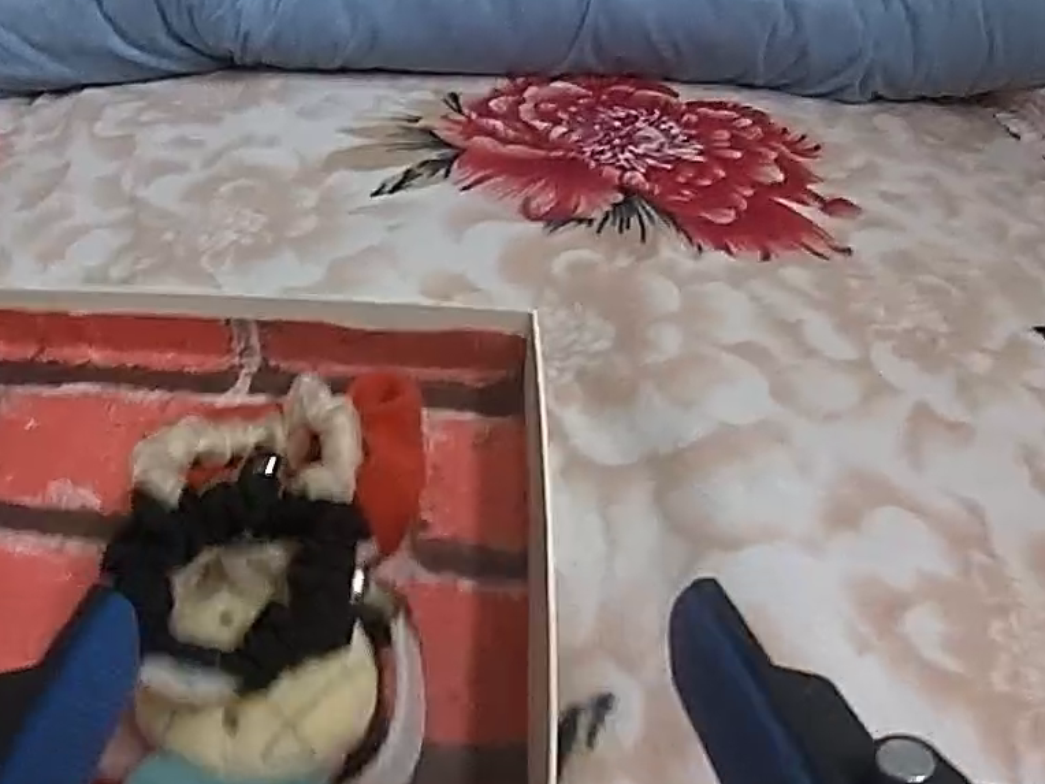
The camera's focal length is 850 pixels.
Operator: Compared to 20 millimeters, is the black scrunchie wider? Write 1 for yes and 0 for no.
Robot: 1
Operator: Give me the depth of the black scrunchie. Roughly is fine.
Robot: 206 millimeters
